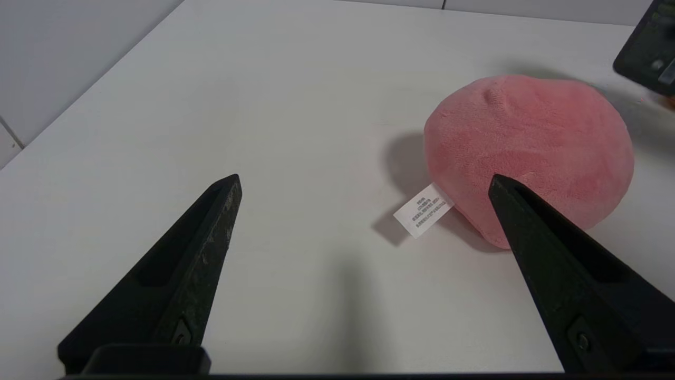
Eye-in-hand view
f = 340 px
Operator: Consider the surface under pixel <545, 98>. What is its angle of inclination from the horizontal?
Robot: about 23°
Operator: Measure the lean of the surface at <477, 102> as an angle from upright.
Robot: about 56°
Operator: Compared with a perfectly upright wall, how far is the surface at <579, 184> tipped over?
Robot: about 43°
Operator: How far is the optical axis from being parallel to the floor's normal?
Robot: about 45°
